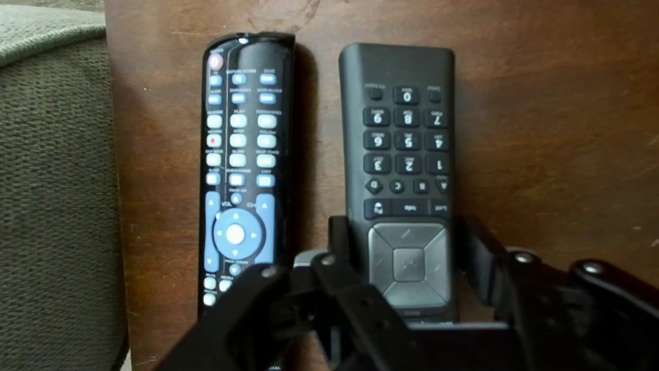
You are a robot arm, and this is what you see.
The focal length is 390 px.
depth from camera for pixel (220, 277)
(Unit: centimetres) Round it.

20 centimetres

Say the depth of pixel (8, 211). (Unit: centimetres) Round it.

19 centimetres

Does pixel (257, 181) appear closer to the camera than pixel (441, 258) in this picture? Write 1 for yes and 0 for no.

0

